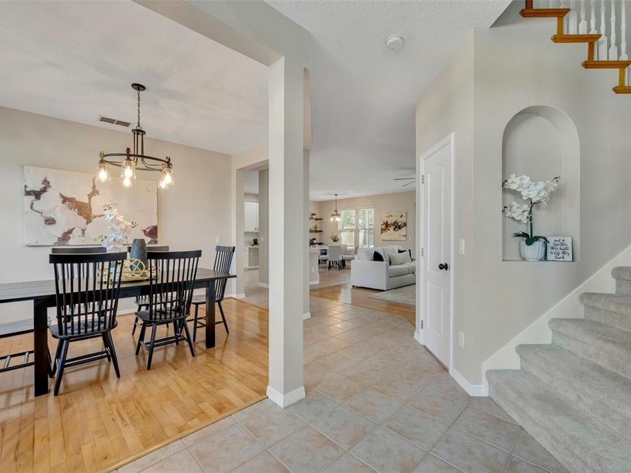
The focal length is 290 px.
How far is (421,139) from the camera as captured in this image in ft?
10.6

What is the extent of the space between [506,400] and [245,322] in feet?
10.3

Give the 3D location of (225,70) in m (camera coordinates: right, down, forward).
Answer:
(-0.88, -1.62, 2.78)

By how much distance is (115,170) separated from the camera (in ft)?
14.3

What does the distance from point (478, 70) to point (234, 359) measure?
3.31 m

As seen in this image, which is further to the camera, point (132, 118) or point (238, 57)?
point (132, 118)

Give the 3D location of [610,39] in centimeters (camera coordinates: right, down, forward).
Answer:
(240, -160, 235)

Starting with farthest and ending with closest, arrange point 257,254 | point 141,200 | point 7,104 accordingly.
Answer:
point 257,254 → point 141,200 → point 7,104

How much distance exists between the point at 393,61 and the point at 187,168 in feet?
12.9

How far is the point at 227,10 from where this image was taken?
175 centimetres

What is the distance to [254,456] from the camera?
1589 millimetres

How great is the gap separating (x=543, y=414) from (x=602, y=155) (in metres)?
1.99

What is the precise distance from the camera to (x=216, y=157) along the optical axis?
551 cm

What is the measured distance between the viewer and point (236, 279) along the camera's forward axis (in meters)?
5.69

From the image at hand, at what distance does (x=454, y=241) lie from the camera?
2.46 metres

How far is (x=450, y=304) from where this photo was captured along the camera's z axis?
253 cm

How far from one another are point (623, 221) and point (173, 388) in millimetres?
3824

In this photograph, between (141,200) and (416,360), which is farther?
(141,200)

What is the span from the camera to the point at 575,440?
4.93ft

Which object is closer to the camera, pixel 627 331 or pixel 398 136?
pixel 627 331

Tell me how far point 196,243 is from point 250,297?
1513 millimetres

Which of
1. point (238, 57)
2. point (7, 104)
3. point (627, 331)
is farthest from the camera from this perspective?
point (7, 104)

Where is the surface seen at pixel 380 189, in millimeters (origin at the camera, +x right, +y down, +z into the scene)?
(2302, -1652, 10133)
